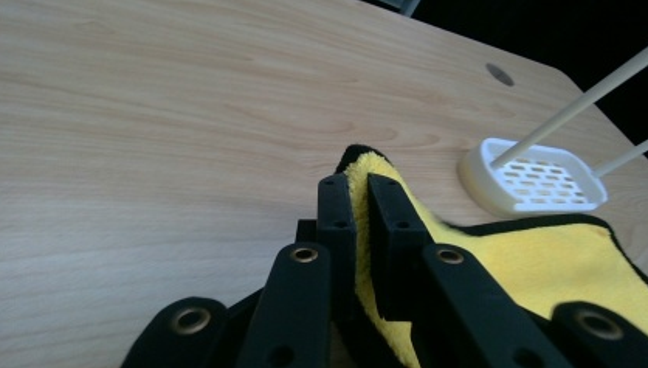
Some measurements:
depth of the spot at [441, 165]
Report lengths in mm. No need to be exact.
About 285 mm.

Depth to the yellow cloth at [538, 260], please. Report lengths in mm. No need to be exact.
Somewhere near 255 mm.

Give the depth of the spot at [228, 17] relative to the camera. Report lengths in mm. No need to be exact.
About 287 mm.

Please tell me the depth of the spot at [92, 55] as seen from the camera. Report lengths in mm. No need to be exact.
Estimated at 204 mm.

does the spot at [247, 160] sit closer to the lens than the spot at [392, 247] does
no

How far from the camera would you say the spot at [275, 190] is (mm)? No need to be exact.
I'd say 201 mm.

Estimate the distance between the camera and the spot at [310, 199]. Report lengths in mm. No need to be exact.
Approximately 207 mm.

